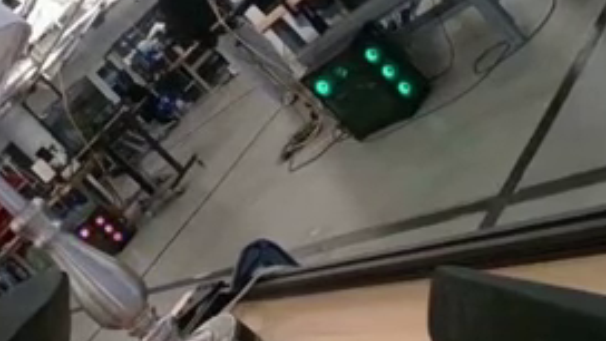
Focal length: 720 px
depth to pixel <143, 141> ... 4.984 m.
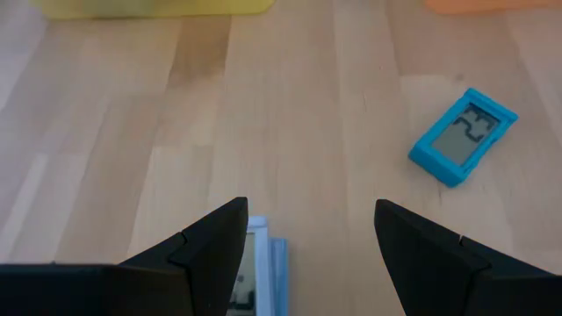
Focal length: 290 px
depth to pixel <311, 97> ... 0.217 m.
